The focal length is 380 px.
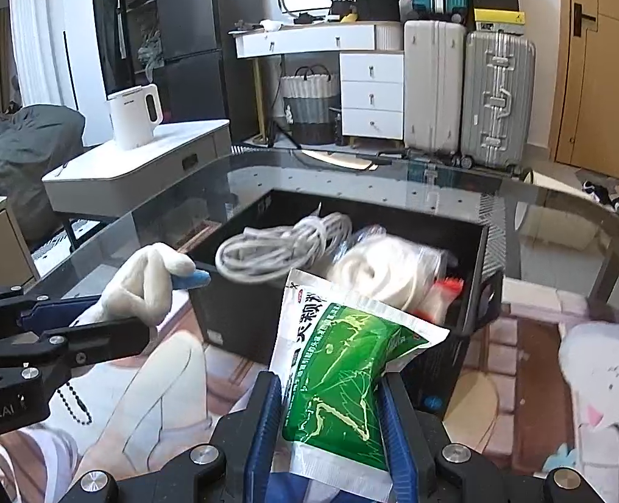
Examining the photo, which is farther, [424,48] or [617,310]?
[424,48]

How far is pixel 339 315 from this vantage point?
0.129 metres

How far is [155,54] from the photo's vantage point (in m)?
2.281

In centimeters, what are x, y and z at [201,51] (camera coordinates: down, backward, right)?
(-127.3, -205.3, -68.6)

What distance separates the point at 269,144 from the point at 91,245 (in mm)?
1983

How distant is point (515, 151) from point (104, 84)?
3.058 m

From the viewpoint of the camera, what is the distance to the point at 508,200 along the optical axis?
0.476 meters

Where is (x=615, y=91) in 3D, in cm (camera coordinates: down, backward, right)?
(-102.7, -151.3, 177.3)

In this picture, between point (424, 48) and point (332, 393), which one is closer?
point (332, 393)

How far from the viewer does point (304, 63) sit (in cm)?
227.3

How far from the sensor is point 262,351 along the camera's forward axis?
0.233 m

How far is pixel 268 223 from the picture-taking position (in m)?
0.309

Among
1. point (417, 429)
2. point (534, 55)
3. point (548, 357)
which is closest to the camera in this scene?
point (417, 429)

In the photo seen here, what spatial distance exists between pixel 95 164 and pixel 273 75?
5.159ft

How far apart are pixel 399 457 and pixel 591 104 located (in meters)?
2.468

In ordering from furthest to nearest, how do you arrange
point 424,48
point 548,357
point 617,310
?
1. point 424,48
2. point 617,310
3. point 548,357

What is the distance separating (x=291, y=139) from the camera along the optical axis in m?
2.309

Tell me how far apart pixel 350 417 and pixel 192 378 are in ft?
0.559

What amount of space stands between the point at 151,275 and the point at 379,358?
11.8cm

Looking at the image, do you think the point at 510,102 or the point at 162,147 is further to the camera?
the point at 510,102

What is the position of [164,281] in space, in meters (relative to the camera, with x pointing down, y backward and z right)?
(0.013, -0.173, -0.071)

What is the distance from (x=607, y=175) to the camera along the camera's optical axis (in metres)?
1.794

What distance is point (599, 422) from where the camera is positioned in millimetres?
170
